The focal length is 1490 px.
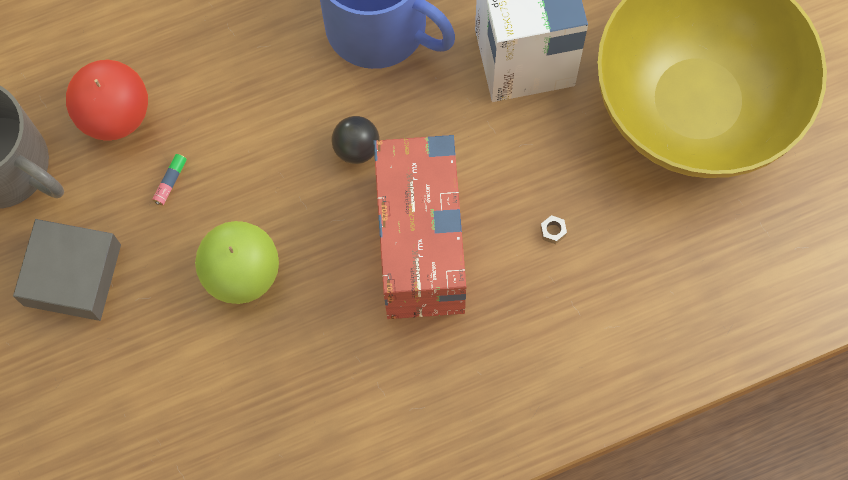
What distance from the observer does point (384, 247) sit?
1.134m

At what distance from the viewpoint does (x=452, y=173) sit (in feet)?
3.775

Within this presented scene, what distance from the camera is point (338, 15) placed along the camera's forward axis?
118.6 cm

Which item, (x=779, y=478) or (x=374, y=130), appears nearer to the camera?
(x=374, y=130)

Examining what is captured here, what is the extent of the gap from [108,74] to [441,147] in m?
0.280

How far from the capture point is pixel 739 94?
4.107 feet

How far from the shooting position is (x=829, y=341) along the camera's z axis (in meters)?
1.193

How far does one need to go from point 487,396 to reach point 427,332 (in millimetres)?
71

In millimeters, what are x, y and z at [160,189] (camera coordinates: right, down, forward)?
(-218, -42, 1227)

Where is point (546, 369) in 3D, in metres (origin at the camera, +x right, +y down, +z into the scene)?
(0.098, 0.104, 1.189)

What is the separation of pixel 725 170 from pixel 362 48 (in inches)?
12.30

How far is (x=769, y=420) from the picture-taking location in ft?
6.298

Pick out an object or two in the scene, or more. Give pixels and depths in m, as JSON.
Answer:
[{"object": "battery", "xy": [169, 179], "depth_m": 1.229}, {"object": "box", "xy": [420, 227], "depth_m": 1.138}]

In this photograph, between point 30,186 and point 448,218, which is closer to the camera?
point 448,218

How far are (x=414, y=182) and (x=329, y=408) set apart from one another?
0.194m

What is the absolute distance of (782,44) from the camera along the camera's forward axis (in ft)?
4.047

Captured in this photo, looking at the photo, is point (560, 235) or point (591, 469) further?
point (591, 469)

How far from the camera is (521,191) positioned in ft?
4.046
